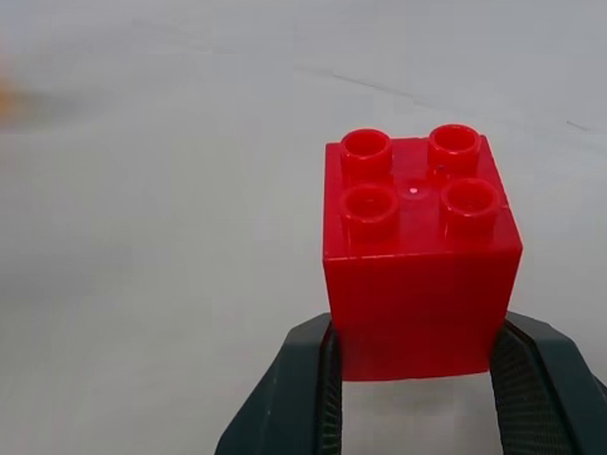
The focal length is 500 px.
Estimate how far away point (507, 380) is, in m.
0.084
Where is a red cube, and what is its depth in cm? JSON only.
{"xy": [416, 257], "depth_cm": 7.7}
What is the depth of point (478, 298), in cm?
8.3
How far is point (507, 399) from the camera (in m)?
0.084
